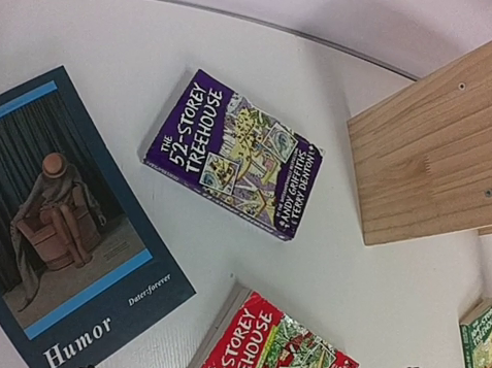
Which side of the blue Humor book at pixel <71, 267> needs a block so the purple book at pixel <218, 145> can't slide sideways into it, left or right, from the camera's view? right
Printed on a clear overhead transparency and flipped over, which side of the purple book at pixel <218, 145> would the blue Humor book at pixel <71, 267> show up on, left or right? right
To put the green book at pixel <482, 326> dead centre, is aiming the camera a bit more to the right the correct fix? yes
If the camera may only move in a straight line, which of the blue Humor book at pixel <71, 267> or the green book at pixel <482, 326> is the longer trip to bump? the green book
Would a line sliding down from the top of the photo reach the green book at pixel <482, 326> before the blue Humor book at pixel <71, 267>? no
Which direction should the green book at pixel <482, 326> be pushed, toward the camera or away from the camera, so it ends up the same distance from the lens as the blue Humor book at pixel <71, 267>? toward the camera
